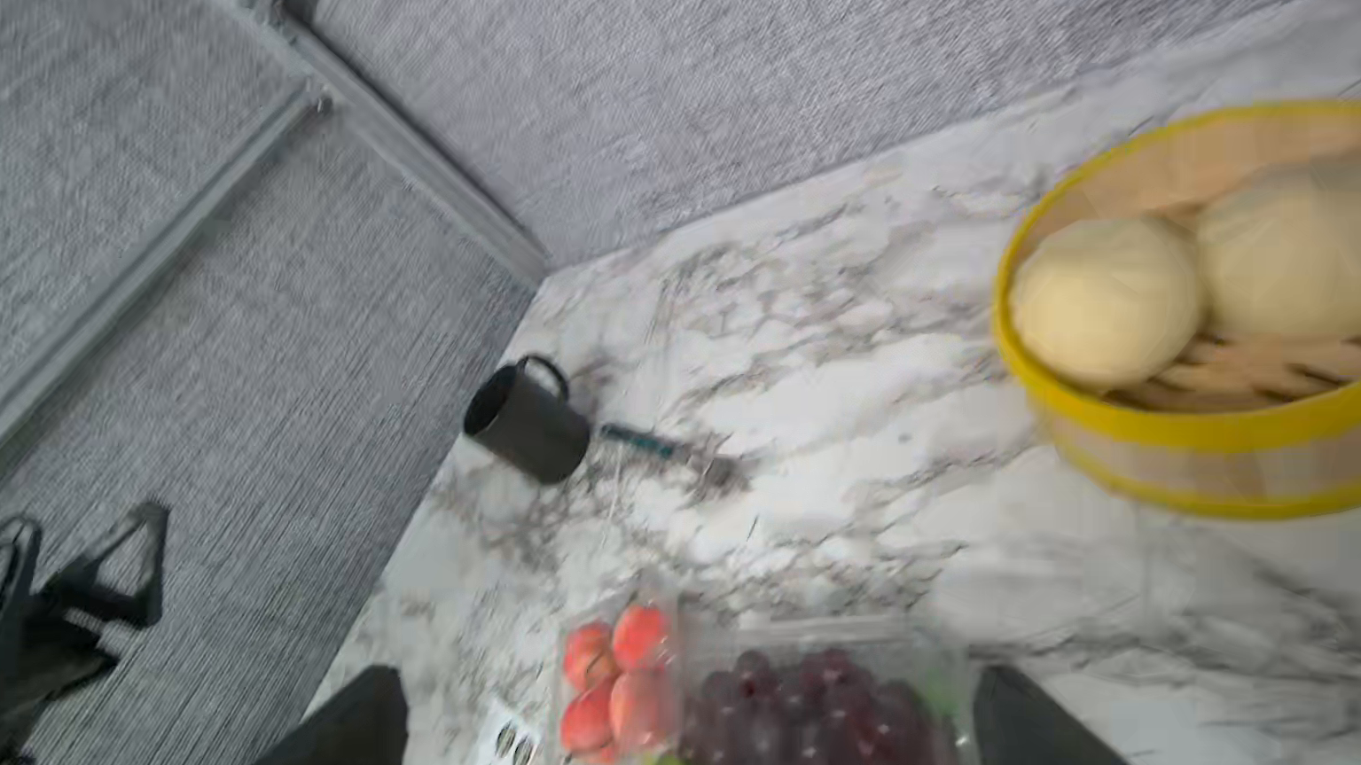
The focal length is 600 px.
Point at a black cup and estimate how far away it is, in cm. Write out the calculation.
Pixel: (521, 420)
Edges: (484, 383), (587, 448)
Size in the image = sqrt((587 - 484)^2 + (448 - 383)^2) = 122 px
Real size: about 12.4 cm
Depth = focal length * real size / size in the image = 600 * 12.4 / 122 = 61.0 cm
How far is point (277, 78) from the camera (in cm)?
79.4
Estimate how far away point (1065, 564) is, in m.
0.282
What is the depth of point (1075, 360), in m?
0.264
